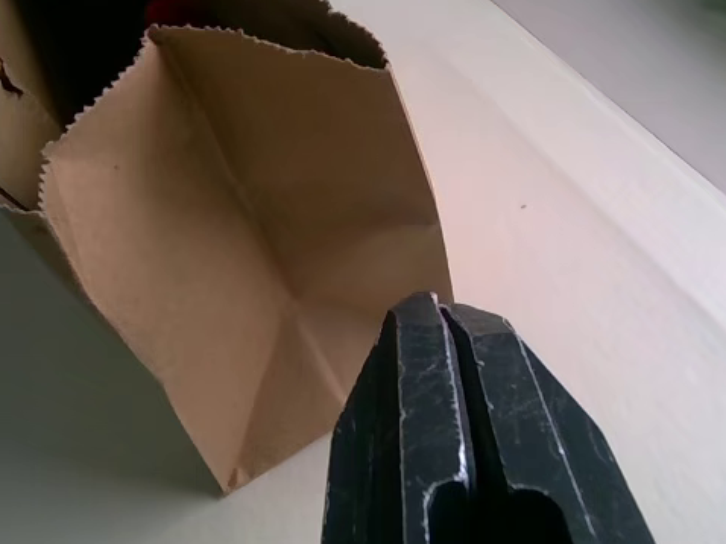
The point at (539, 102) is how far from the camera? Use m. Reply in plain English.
The estimated depth of the point at (539, 102) from the camera is 0.294m.
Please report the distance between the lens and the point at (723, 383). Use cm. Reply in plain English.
The camera is separated from the point at (723, 383) by 21.7cm.
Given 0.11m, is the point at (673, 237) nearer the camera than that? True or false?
false
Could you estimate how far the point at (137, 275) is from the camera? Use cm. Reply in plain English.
The estimated depth of the point at (137, 275) from the camera is 12.0cm.
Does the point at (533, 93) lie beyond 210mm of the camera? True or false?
true
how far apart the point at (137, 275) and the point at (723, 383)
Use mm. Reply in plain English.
A string stretched from the point at (137, 275) to the point at (723, 383) would measure 207mm.
